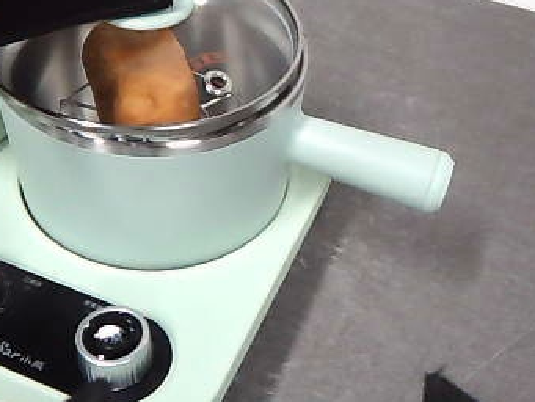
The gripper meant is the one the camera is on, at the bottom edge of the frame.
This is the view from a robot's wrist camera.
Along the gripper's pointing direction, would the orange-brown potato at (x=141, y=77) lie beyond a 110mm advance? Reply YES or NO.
YES
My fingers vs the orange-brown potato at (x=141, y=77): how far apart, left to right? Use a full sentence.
Seen from the wrist camera, the orange-brown potato at (x=141, y=77) is offset from the fingertips by 62mm left.
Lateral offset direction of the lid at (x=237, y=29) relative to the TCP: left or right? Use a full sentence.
To grasp the lid at (x=237, y=29), the jaws have to slide left.
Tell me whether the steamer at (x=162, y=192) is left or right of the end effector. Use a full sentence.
Relative to the end effector, the steamer at (x=162, y=192) falls on the left.
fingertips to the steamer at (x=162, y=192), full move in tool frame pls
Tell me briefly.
Move 50mm left, 32mm down and 214mm forward.
